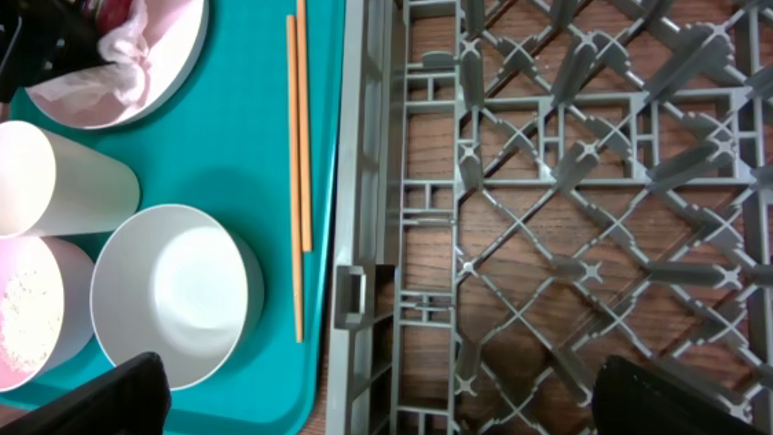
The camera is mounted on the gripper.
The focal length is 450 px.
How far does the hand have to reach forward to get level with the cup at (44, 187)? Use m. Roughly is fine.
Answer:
0.18 meters
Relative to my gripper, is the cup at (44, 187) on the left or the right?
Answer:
left
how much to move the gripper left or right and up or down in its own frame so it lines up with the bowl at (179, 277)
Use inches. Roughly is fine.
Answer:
left by 6 inches and down by 4 inches
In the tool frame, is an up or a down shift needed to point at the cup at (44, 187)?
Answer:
down
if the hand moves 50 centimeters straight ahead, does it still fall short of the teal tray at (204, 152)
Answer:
no
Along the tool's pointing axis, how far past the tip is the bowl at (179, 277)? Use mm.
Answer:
211 millimeters
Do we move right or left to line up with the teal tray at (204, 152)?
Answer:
left
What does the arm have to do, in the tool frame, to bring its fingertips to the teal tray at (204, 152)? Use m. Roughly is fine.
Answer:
left by 0.14 meters, down by 0.03 meters and forward by 0.26 meters
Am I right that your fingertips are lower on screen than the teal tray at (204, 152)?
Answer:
yes
